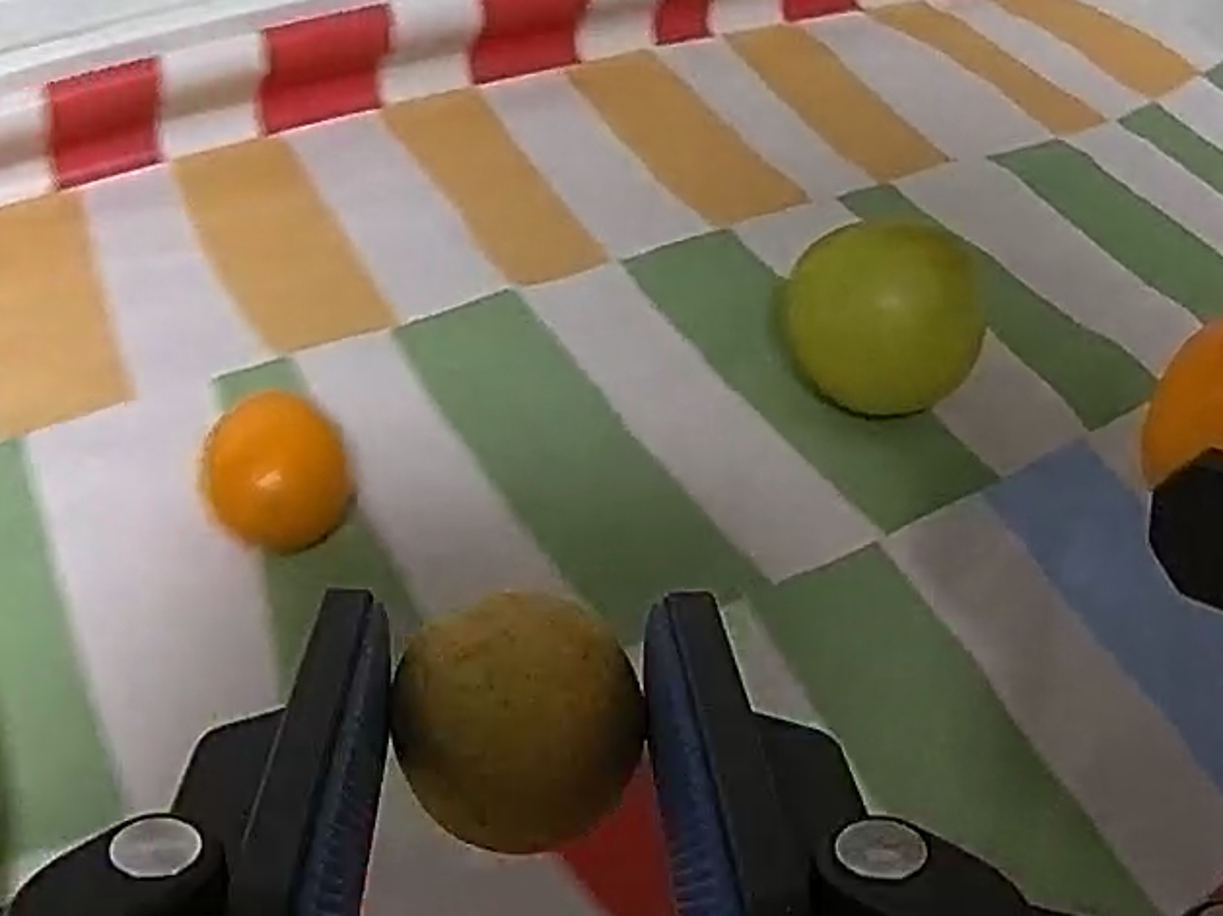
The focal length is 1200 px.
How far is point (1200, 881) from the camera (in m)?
0.188
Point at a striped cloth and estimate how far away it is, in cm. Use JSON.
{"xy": [920, 557], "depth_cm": 25.6}
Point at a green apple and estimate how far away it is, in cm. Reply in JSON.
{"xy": [885, 314], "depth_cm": 26.9}
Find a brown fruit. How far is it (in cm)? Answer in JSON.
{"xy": [516, 718], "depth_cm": 11.4}
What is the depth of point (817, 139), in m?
0.395
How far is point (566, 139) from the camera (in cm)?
39.1
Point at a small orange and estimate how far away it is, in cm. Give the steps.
Location: (279, 469)
Edges: (248, 394), (300, 551)
Span in pixels = √((300 − 248)² + (551 − 394)²) = 165 px
Real span ≈ 3.5 cm
Depth = focal length × real span / span in pixels = 1200 × 3.5 / 165 = 25.5 cm
